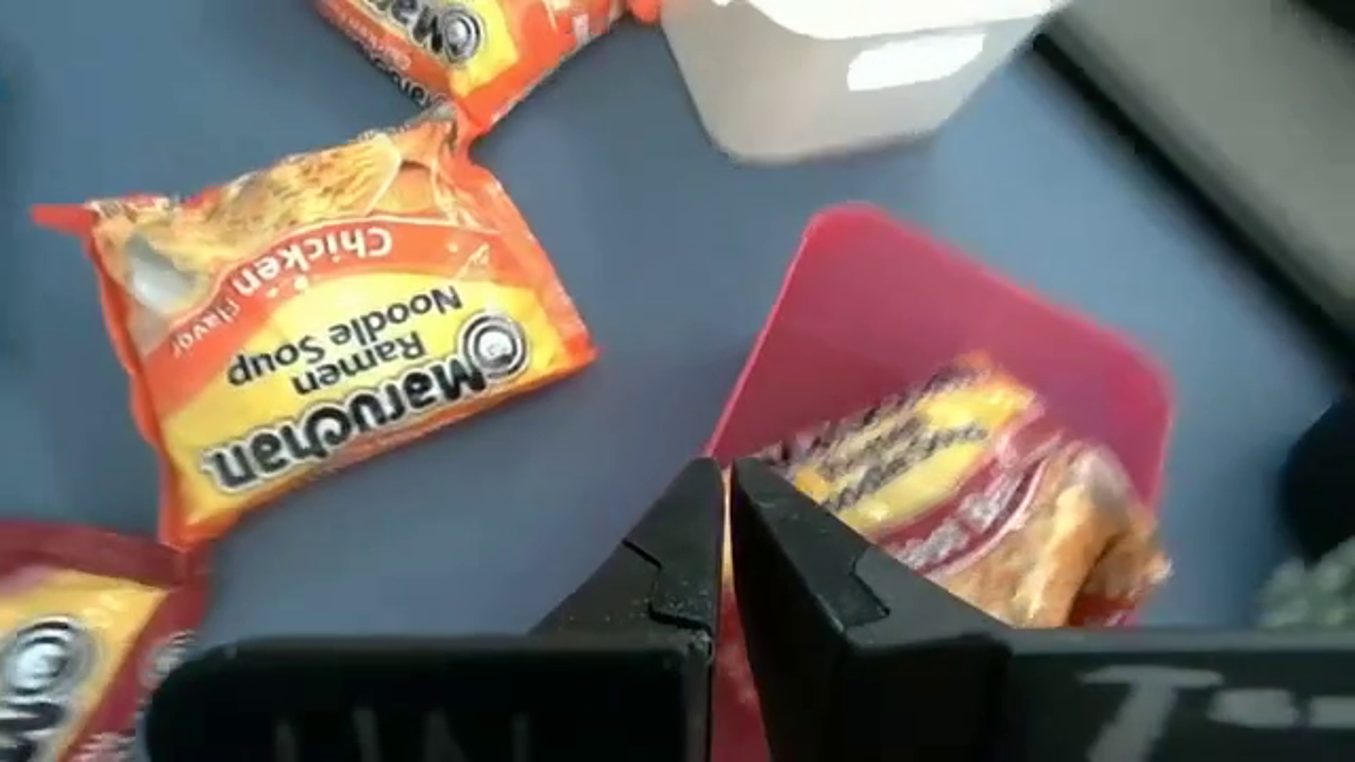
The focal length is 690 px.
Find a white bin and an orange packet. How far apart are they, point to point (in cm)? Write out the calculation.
White bin: pixel (820, 77), depth ≈ 24.5 cm
Orange packet: pixel (341, 307), depth ≈ 20.2 cm
Difference in the image plane ≈ 17.3 cm
Depth difference = 24.5 - 20.2 = 4.3 cm
Distance = sqrt(difference in the image plane^2 + depth difference^2) = sqrt(17.3^2 + 4.3^2) = 17.8 cm
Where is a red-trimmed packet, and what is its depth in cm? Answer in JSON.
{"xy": [100, 591], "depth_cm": 18.2}
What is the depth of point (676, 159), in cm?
29.3
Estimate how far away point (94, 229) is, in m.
0.207
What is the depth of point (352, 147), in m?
0.227
